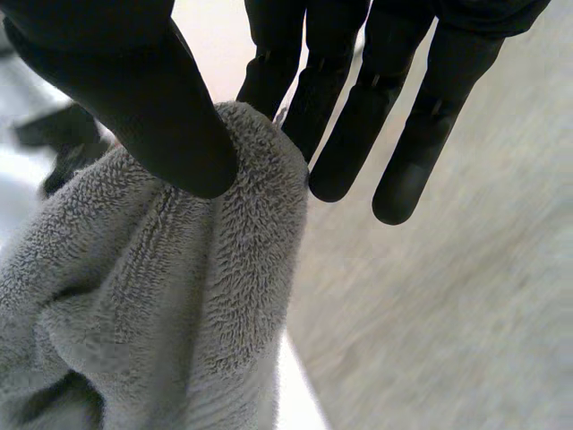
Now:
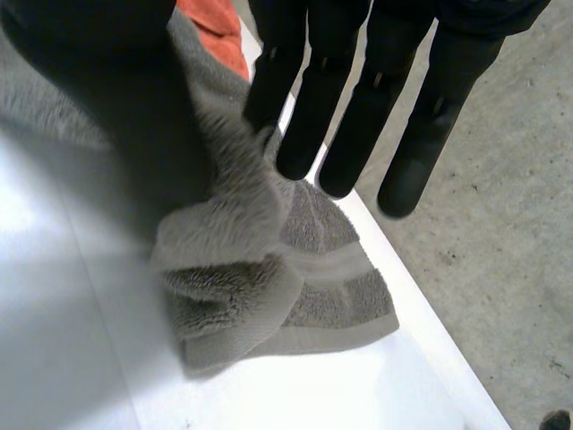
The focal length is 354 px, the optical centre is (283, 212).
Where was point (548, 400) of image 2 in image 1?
out of view
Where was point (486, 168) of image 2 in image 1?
[420, 381]
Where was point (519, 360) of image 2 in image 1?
out of view
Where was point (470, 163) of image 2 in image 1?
[406, 373]
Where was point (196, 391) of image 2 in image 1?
out of view
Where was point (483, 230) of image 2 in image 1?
out of view
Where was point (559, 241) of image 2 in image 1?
out of view
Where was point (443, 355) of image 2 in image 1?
out of view
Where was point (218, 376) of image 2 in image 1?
out of view
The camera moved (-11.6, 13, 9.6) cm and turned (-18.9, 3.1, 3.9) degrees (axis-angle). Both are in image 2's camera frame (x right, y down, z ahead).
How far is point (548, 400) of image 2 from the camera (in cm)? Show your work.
In image 1: out of view, so can't triangulate
Depth by eye ≈ 51.0 cm
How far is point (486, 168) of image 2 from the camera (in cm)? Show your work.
In image 1: (420, 381)
Lens distortion: small
Without the rotation = (420, 381) rotated by (18.9, -3.1, -3.9) degrees = (394, 244)
Disparity in x = 394 - 486 = -92 px
Pixels from centre = 394 - 283 = 111 px
Depth = (focal length · move right - pixels from centre · move ahead) / disparity = (354 · (-11.6) - 111 · 9.6) / (-92) = (-4106.4 - 1065.6) / (-92) = -5172 / (-92) = 56.2 cm
